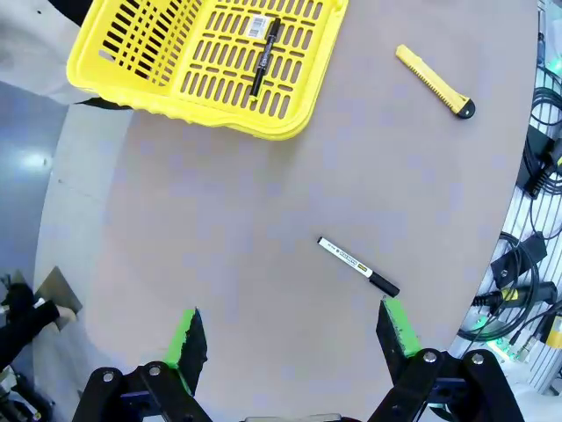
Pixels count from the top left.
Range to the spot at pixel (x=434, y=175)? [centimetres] around 41.0 cm
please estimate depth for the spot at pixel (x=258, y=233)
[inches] around 17.4 in
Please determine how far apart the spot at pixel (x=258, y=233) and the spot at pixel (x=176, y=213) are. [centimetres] around 12.5 cm
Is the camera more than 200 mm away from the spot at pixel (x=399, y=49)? yep
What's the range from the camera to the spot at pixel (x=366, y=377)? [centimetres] around 44.3 cm
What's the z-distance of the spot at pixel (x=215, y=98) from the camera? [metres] around 0.431 m
